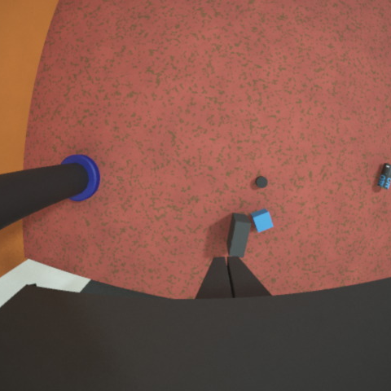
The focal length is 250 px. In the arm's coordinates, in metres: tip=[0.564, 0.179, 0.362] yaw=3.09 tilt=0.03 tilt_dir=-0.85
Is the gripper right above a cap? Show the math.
Cap: pixel (261, 182)
Spot straight below the gripper: (213, 183)
Gap right in the image ≈ 0.083 m
Gap up in the image ≈ 0.002 m
Image right, in the arm's axes = (cos(yaw), sin(yaw)) = (cos(3.09), sin(3.09)) = (-0.999, 0.052)
Image up, in the arm's axes = (-sin(yaw), cos(yaw)) = (-0.052, -0.999)
Move = gap right · image right + gap up · image up = 0.083 · (-0.999, 0.052) + 0.002 · (-0.052, -0.999) = (-0.083, 0.002) m
Goal = tip + move = (0.564, 0.179) + (-0.083, 0.002) = (0.481, 0.181) m
Length of the move = √((-0.083)² + 0.002²) = 0.083 m
Lined up (within 0.02 m)? 0.083 ≥ 0.02, so no
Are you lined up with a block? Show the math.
Block: pixel (261, 220)
Spot straight below the gripper: (213, 183)
Gap right in the image ≈ 0.082 m
Gap up in the image ≈ -0.063 m
Image right, in the arm's axes = (cos(yaw), sin(yaw)) = (cos(3.09), sin(3.09)) = (-0.999, 0.052)
Image up, in the arm's axes = (-sin(yaw), cos(yaw)) = (-0.052, -0.999)
Move = gap right · image right + gap up · image up = 0.082 · (-0.999, 0.052) + (-0.063) · (-0.052, -0.999) = (-0.079, 0.067) m
Goal = tip + move = (0.564, 0.179) + (-0.079, 0.067) = (0.485, 0.246) m
Length of the move = √((-0.079)² + 0.067²) = 0.104 m
Lined up (within 0.02 m)? 0.104 ≥ 0.02, so no
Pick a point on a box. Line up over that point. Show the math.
Box: pixel (238, 234)
Spot straight below the gripper: (213, 183)
Gap right in the image ≈ 0.037 m
Gap up in the image ≈ -0.078 m
Image right, in the arm's axes = (cos(yaw), sin(yaw)) = (cos(3.09), sin(3.09)) = (-0.999, 0.052)
Image up, in the arm's axes = (-sin(yaw), cos(yaw)) = (-0.052, -0.999)
Move = gap right · image right + gap up · image up = 0.037 · (-0.999, 0.052) + (-0.078) · (-0.052, -0.999) = (-0.033, 0.080) m
Goal = tip + move = (0.564, 0.179) + (-0.033, 0.080) = (0.531, 0.259) m
Length of the move = √((-0.033)² + 0.080²) = 0.087 m
Lined up before moving (within 0.02 m)? 0.087 ≥ 0.02, so no
